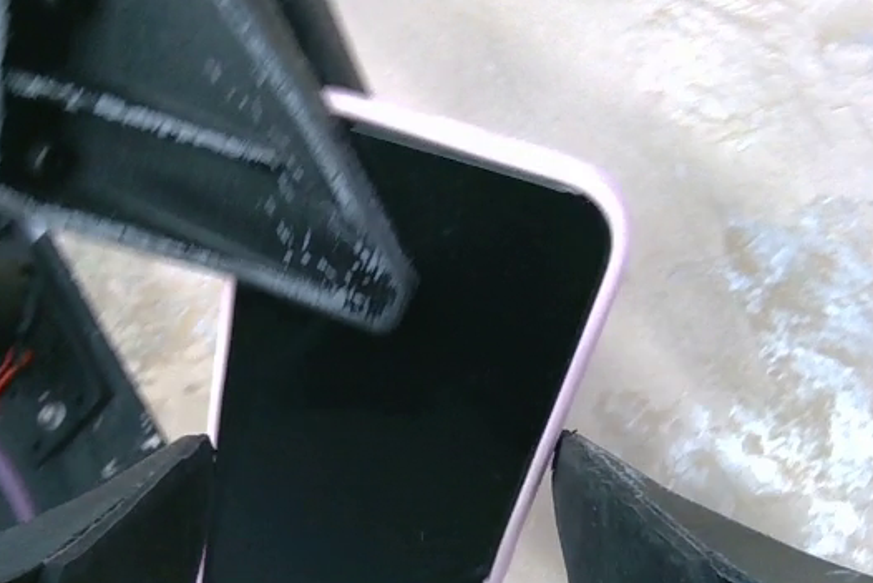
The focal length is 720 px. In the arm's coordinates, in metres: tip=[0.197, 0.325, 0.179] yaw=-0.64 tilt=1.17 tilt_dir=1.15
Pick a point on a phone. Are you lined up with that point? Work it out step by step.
Phone: pixel (387, 431)
Where the gripper would land, going straight down: (395, 494)
Gap right in the image: about 0.002 m
Gap up in the image: about 0.012 m
Image right, in the arm's axes = (cos(yaw), sin(yaw)) = (cos(-0.64), sin(-0.64)) = (0.802, -0.597)
Image up, in the arm's axes = (-sin(yaw), cos(yaw)) = (0.597, 0.802)
Move = gap right * image right + gap up * image up = 0.002 * (0.802, -0.597) + 0.012 * (0.597, 0.802) = (0.009, 0.008) m
New position = tip + move = (0.197, 0.325) + (0.009, 0.008) = (0.206, 0.333) m
Distance to move = sqrt(0.009^2 + 0.008^2) = 0.012 m
Lined up (within 0.02 m)? 0.012 < 0.02, so yes
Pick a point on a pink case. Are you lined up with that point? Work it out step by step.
Pink case: pixel (475, 143)
Where the gripper would land, going straight down: (395, 494)
Gap right in the image: about 0.034 m
Gap up in the image: about 0.054 m
Image right, in the arm's axes = (cos(yaw), sin(yaw)) = (cos(-0.64), sin(-0.64)) = (0.802, -0.597)
Image up, in the arm's axes = (-sin(yaw), cos(yaw)) = (0.597, 0.802)
Move = gap right * image right + gap up * image up = 0.034 * (0.802, -0.597) + 0.054 * (0.597, 0.802) = (0.060, 0.023) m
New position = tip + move = (0.197, 0.325) + (0.060, 0.023) = (0.257, 0.348) m
Distance to move = sqrt(0.060^2 + 0.023^2) = 0.064 m
Lined up (within 0.02 m)? 0.064 >= 0.02, so no
